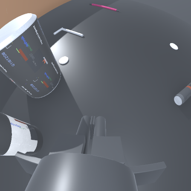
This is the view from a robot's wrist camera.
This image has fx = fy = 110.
The side of the gripper that the coin near [63, 60] is on is the left.
The side of the gripper that the hex key is on is the left.
The side of the gripper that the pen is on is the right.
